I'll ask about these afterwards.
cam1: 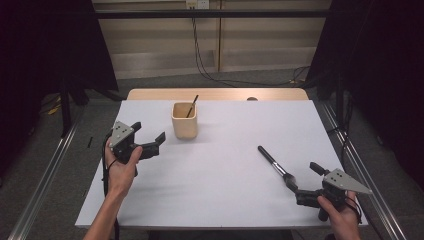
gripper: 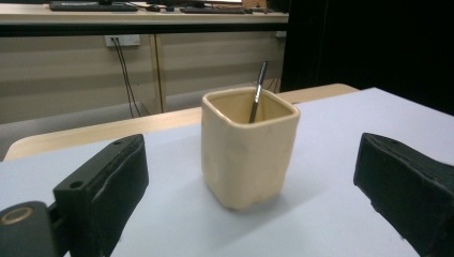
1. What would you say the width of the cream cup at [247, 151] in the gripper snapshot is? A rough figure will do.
10 cm
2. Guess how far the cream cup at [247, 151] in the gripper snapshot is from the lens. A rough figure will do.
21 cm
